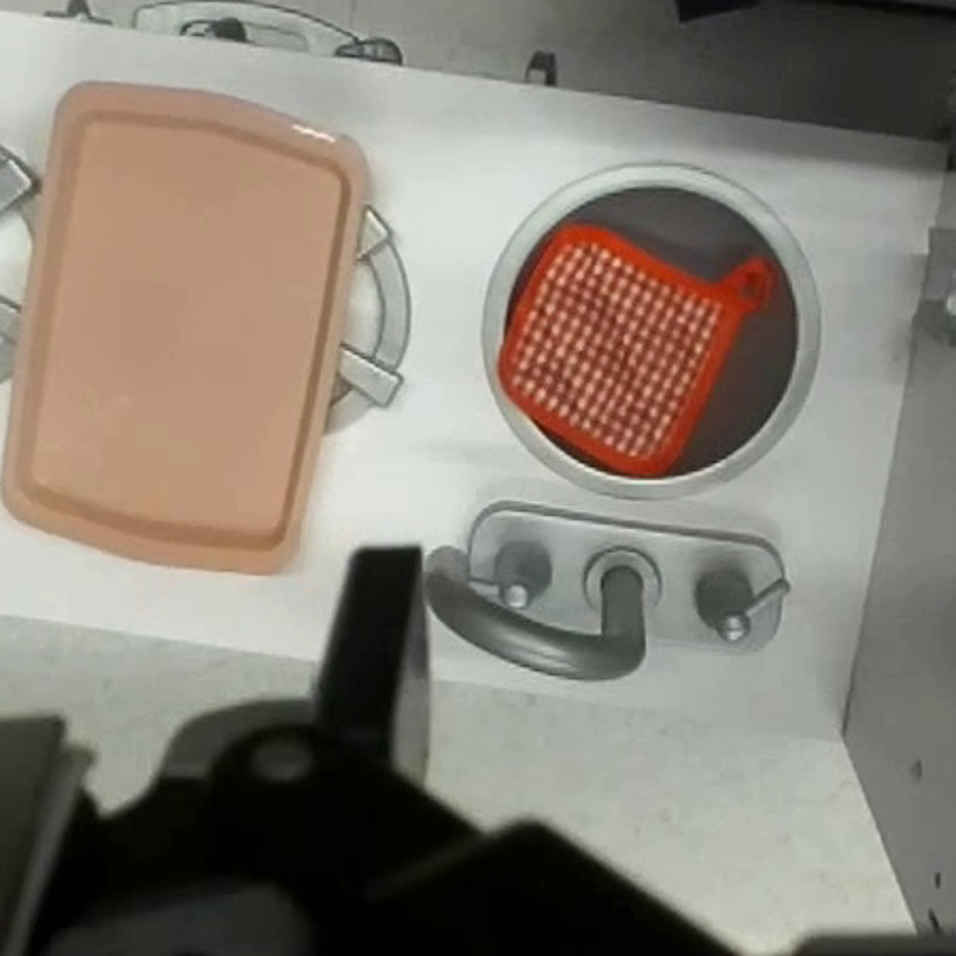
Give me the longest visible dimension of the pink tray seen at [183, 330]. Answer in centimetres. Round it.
Best guess, 23cm.

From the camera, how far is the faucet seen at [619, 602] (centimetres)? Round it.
About 73cm.

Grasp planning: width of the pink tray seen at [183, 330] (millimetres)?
Close to 154mm.

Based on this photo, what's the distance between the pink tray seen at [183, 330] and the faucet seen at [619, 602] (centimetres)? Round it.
The distance is about 25cm.

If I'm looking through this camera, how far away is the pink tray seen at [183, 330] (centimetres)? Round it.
That's 76cm.

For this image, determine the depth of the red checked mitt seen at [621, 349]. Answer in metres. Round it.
Estimated at 0.79m.

